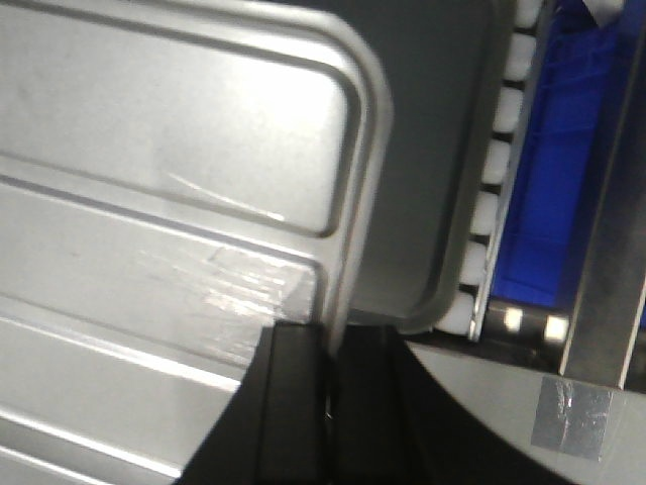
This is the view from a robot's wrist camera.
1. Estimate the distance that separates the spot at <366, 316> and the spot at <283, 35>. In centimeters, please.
Around 25.0 centimeters, point to point.
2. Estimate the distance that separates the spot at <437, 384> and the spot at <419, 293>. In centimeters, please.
Around 26.3 centimeters, point to point.
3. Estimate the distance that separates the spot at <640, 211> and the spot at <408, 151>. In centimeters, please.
Around 14.6 centimeters, point to point.
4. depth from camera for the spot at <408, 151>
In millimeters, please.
Maybe 351 millimeters.
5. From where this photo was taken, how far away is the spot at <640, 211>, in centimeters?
Maybe 29.6 centimeters.
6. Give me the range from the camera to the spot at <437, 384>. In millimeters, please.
Somewhere near 85 millimeters.
